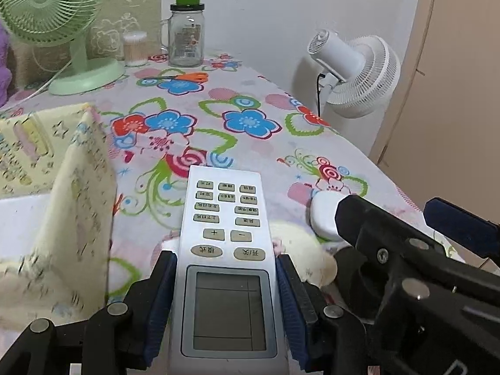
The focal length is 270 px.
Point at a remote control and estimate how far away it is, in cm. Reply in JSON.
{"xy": [226, 272], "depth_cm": 10.7}
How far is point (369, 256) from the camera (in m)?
0.08
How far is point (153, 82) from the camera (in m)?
0.47
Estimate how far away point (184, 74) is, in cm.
50.5
